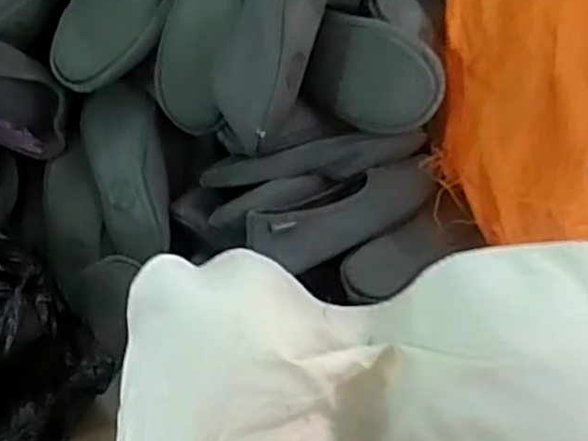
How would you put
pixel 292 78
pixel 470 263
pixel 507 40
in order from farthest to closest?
pixel 507 40
pixel 292 78
pixel 470 263

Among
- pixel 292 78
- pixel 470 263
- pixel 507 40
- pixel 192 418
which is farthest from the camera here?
pixel 507 40

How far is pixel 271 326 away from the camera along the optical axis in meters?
0.421

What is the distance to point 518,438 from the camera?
0.393m

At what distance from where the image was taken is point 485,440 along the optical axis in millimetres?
398

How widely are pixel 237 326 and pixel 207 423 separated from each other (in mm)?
61

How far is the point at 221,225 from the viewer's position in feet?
2.404

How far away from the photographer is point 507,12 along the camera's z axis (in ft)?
2.560

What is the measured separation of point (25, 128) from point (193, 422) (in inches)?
20.02

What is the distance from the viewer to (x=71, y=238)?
0.790m

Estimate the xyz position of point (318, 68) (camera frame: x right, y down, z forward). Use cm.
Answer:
(2.0, -15.1, 73.6)

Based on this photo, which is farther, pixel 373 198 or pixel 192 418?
pixel 373 198

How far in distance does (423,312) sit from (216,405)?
17.3 centimetres

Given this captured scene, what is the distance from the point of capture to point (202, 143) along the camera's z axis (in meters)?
0.786

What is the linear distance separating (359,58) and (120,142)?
0.262 m

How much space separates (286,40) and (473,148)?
21.7cm

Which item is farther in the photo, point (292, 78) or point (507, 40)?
point (507, 40)

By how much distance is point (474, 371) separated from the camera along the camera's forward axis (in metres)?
0.406

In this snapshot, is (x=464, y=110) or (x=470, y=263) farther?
(x=464, y=110)

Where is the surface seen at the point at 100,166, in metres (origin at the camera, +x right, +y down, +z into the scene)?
(-0.217, -0.059, 0.745)

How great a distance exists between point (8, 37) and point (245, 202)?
0.310 meters

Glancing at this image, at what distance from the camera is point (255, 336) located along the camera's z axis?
1.322ft

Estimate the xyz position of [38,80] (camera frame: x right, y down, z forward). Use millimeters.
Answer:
(-276, -149, 721)
